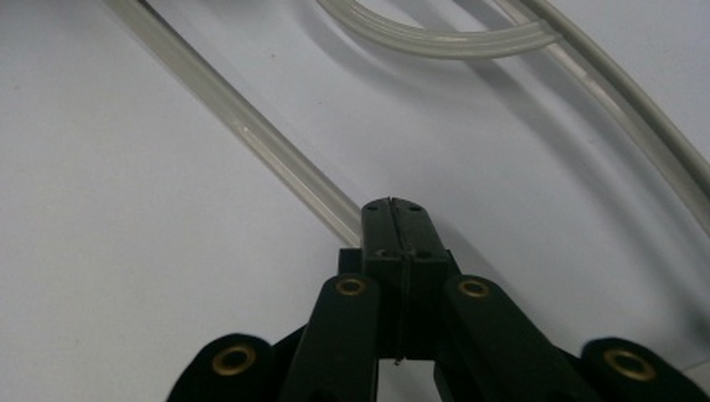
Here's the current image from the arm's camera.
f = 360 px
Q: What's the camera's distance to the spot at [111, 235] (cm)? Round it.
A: around 12cm
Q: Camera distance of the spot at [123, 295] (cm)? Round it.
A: around 11cm
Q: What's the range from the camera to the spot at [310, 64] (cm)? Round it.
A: around 14cm
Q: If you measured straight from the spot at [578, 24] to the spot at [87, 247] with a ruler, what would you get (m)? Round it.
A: around 0.19m
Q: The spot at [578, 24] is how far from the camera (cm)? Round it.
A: around 13cm
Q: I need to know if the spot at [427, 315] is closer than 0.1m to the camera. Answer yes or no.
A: yes
